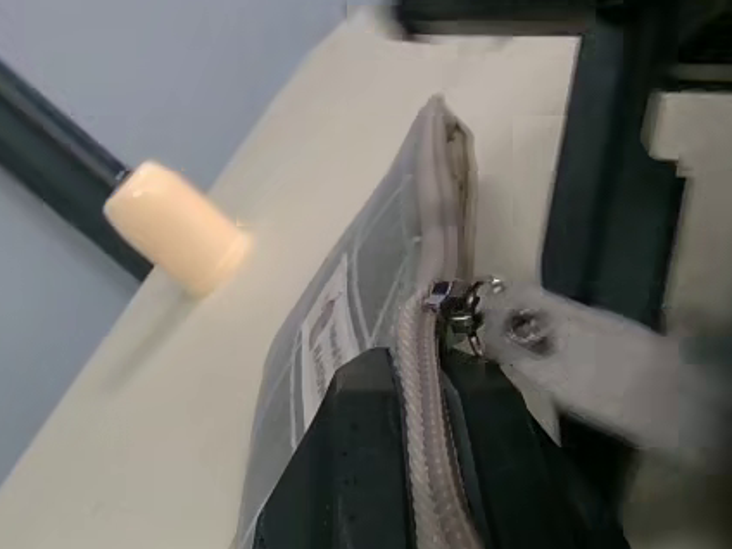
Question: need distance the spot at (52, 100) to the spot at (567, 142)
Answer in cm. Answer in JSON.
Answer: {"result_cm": 93.2}

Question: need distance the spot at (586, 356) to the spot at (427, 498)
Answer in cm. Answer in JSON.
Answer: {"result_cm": 3.4}

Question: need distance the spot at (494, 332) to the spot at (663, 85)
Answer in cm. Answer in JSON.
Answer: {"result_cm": 4.7}

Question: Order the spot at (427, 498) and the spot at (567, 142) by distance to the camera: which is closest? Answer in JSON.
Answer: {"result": "spot at (427, 498)"}

